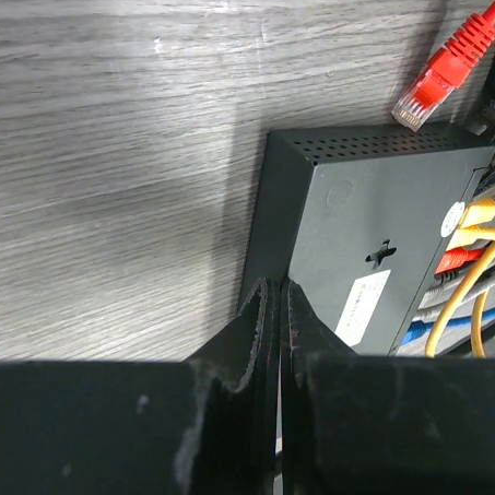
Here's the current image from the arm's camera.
How much is the width of the loose red plug located at (437,83)? Report lengths in mm. No need to be exact. Write numbers in words. Fourteen millimetres.
